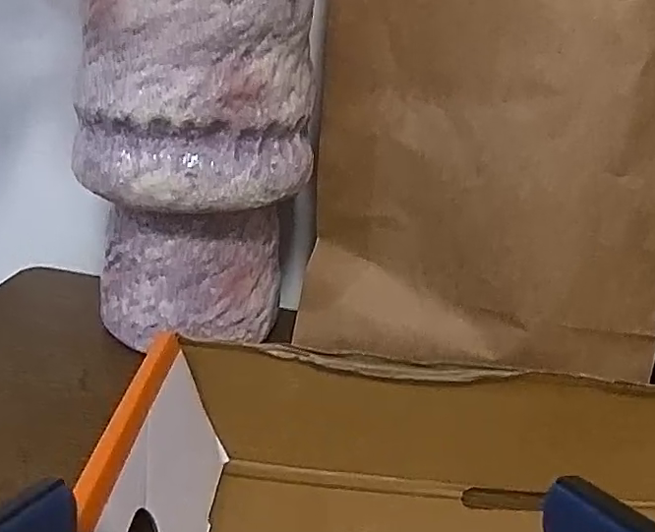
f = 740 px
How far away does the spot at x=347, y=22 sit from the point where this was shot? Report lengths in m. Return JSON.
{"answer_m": 0.387}

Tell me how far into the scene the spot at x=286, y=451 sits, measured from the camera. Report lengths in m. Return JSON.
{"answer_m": 0.317}

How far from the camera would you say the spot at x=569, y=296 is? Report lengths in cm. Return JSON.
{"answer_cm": 37.5}

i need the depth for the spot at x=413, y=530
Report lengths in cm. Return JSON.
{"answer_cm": 29.6}

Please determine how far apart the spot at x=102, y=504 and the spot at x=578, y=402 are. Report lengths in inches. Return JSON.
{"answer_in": 7.8}

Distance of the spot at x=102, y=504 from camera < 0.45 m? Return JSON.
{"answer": true}

